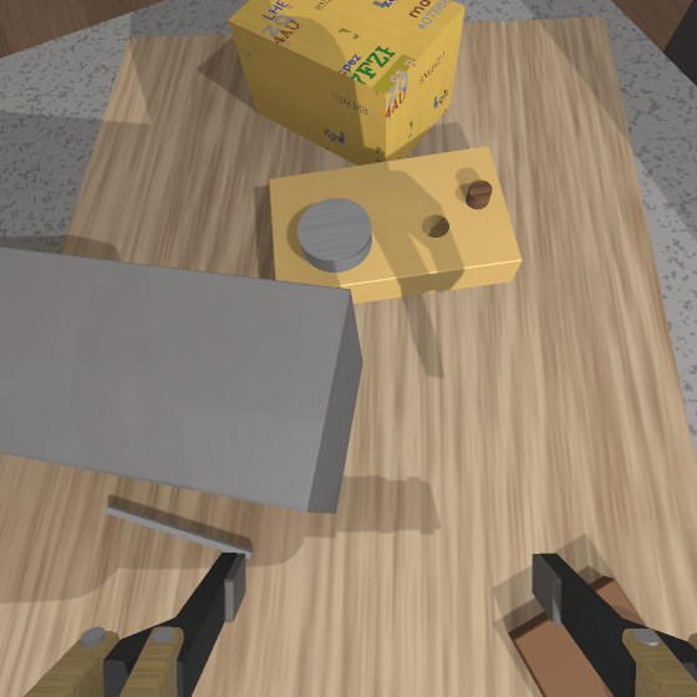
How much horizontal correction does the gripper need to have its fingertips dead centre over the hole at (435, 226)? About 147 mm
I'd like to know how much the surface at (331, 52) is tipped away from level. About 0°
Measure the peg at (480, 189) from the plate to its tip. About 8 mm
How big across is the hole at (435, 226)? About 13 mm
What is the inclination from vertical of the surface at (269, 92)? About 0°
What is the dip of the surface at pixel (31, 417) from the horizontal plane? About 0°
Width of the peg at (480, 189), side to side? About 11 mm
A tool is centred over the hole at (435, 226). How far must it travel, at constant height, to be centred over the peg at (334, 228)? About 47 mm
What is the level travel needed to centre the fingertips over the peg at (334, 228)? About 140 mm
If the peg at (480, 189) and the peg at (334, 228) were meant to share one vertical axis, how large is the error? About 70 mm
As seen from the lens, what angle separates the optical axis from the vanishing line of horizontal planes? About 69°
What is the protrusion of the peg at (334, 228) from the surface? About 11 mm
